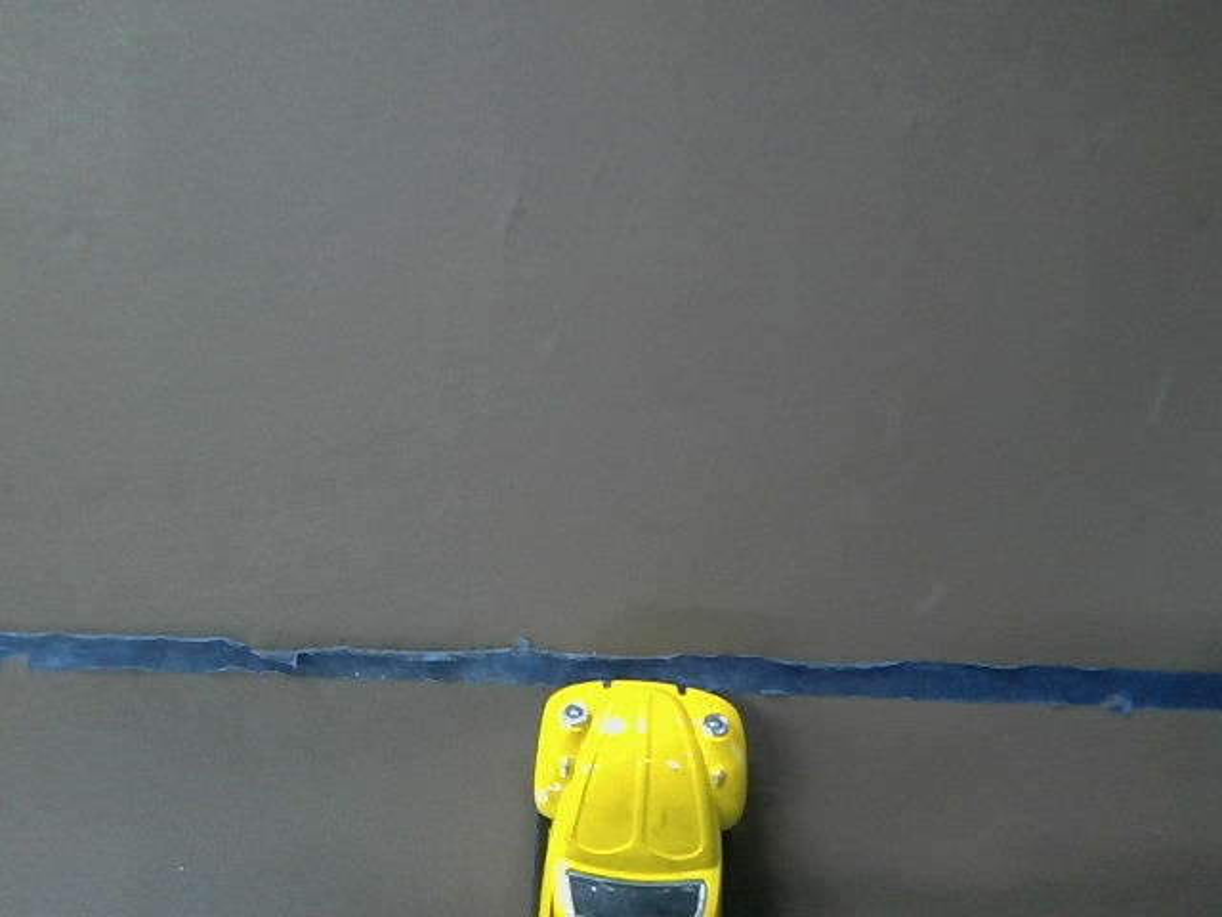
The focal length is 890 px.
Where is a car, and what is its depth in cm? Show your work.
Pixel: (642, 759)
Opposite edges: (535, 798), (745, 798)
Apparent size = 745 − 535 = 210 px
Physical size ≈ 4.6 cm
Depth = focal length × physical size / apparent size = 890 × 4.6 / 210 = 19.5 cm
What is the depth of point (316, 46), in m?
0.198
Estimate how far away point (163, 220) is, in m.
0.202
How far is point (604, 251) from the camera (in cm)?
20.2
